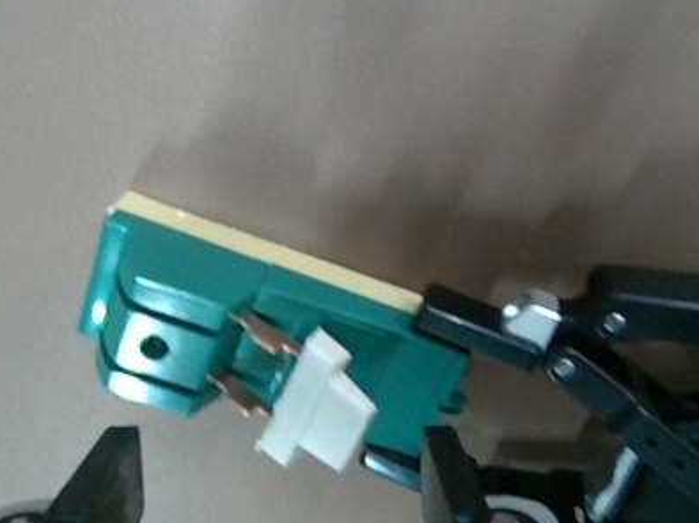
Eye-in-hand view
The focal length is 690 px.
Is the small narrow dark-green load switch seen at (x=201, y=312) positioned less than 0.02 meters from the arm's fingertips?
Nope
